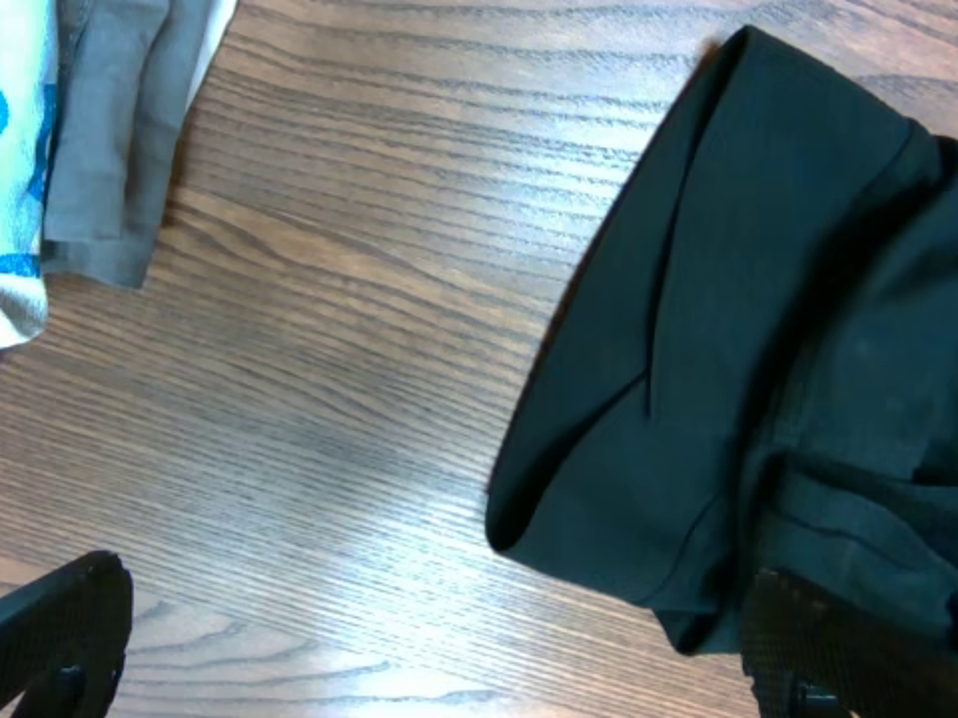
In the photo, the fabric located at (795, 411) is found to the right of the gripper.
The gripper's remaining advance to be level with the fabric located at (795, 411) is 13 centimetres.
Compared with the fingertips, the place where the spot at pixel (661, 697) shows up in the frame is lower.
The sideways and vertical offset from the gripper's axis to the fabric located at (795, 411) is 13 centimetres right and 5 centimetres down.
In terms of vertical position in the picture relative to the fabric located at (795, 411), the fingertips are further down.
